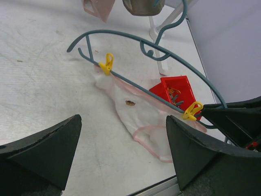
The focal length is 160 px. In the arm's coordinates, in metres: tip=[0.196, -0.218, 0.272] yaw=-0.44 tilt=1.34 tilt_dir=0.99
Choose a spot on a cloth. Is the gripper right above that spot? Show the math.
Cloth: pixel (138, 111)
Spot straight below the gripper: (68, 147)
Offset right in the picture ≈ 0.125 m
Offset up in the picture ≈ 0.079 m
Picture right, in the arm's axes = (cos(yaw), sin(yaw)) = (cos(-0.44), sin(-0.44)) = (0.905, -0.426)
Picture up, in the arm's axes = (-sin(yaw), cos(yaw)) = (0.426, 0.905)
Move = offset right × picture right + offset up × picture up = 0.125 × (0.905, -0.426) + 0.079 × (0.426, 0.905) = (0.147, 0.018) m
New position = tip + move = (0.196, -0.218) + (0.147, 0.018) = (0.343, -0.200) m
Length of the move = √(0.147² + 0.018²) = 0.148 m
Lined up (within 0.02 m)? 0.148 ≥ 0.02, so no
